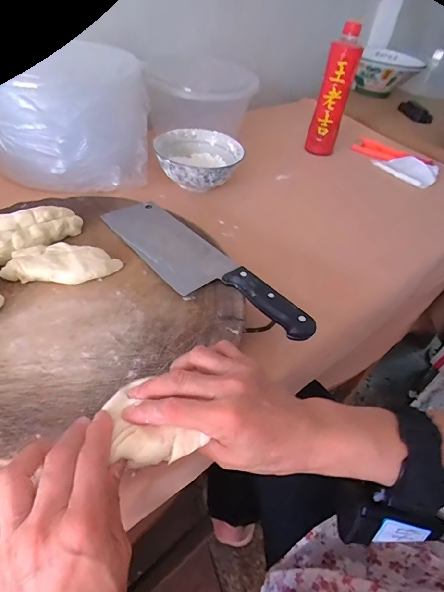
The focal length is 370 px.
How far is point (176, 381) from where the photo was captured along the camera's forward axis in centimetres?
26.6

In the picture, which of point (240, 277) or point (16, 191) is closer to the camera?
point (240, 277)

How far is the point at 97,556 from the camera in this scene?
0.193m

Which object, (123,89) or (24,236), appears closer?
(24,236)

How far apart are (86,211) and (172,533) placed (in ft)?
2.454

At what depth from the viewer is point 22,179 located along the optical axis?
1.865ft

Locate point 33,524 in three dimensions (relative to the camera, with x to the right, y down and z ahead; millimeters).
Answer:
(-101, 122, 198)

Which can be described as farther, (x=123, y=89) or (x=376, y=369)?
(x=376, y=369)

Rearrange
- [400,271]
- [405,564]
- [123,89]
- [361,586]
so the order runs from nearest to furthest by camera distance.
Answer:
[361,586], [405,564], [123,89], [400,271]

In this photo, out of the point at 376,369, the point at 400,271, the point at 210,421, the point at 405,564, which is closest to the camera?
the point at 210,421

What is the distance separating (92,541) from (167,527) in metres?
0.765

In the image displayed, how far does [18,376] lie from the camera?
0.303 meters

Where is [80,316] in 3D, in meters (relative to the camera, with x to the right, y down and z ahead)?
(-0.136, 0.020, 0.356)

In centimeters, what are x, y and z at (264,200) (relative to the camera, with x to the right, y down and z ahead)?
(10.3, -23.3, 90.3)

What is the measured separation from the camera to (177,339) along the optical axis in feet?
1.152

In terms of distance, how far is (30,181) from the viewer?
562mm

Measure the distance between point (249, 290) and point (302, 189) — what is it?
1.734 ft

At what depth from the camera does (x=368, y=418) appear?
0.894ft

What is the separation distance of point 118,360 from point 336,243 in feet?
2.103

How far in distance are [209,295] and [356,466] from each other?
213 millimetres

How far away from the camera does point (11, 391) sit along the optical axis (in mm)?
294

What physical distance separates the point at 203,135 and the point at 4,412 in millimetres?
549

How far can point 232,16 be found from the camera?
31.49 inches
